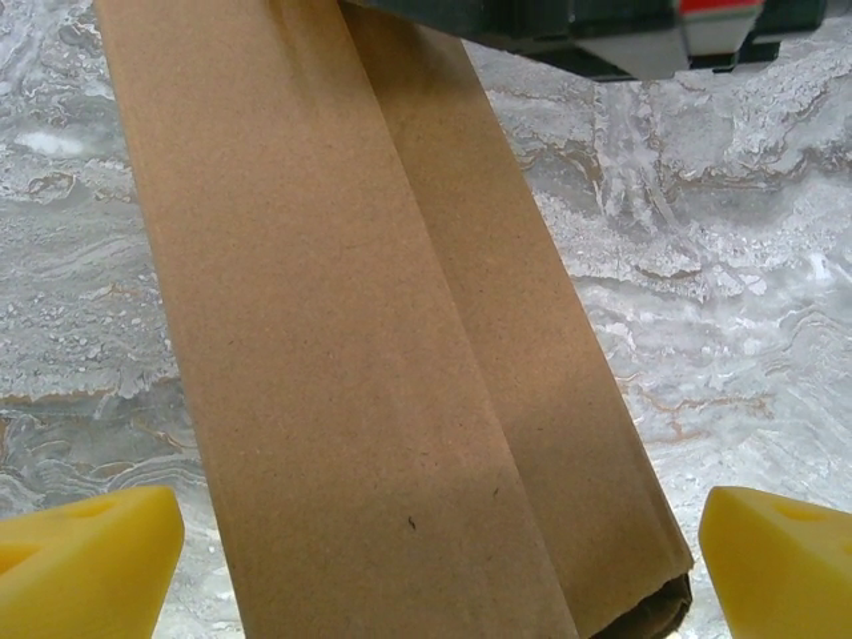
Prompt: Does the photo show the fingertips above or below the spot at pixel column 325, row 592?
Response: In the photo, the fingertips are above the spot at pixel column 325, row 592.

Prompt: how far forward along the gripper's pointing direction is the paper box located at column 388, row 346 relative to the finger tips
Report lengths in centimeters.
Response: Roughly 1.5 centimetres.

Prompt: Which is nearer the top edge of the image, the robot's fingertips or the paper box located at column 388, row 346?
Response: The paper box located at column 388, row 346 is closer to the top edge than the robot's fingertips.

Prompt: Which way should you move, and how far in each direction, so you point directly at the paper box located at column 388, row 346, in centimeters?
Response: Go 1.0 centimetres to the left and 2.6 centimetres up.

